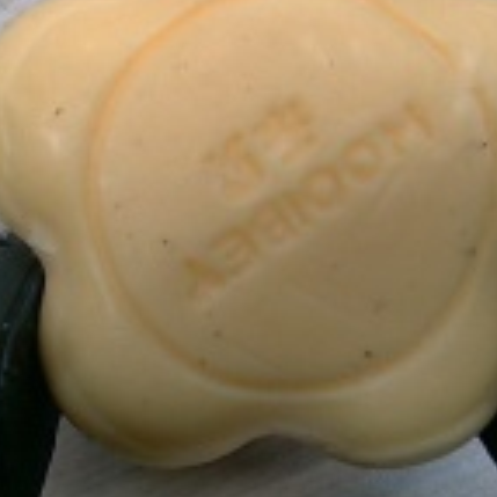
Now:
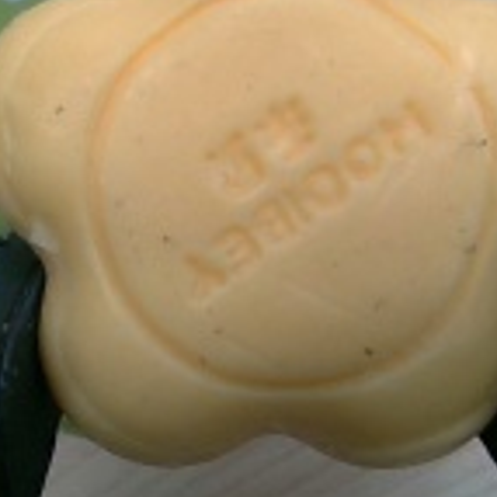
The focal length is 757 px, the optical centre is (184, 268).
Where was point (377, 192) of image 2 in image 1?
moved
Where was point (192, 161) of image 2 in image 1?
moved
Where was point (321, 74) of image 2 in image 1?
moved
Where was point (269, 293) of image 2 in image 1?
moved
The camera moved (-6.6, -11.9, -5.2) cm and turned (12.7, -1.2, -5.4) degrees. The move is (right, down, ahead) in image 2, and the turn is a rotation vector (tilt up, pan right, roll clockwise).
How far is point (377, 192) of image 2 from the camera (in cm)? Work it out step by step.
Match in image 1: it moved, so can't triangulate
Estimated depth: about 6.1 cm
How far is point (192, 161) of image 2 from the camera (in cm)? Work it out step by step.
Match in image 1: it moved, so can't triangulate
Estimated depth: about 5.9 cm
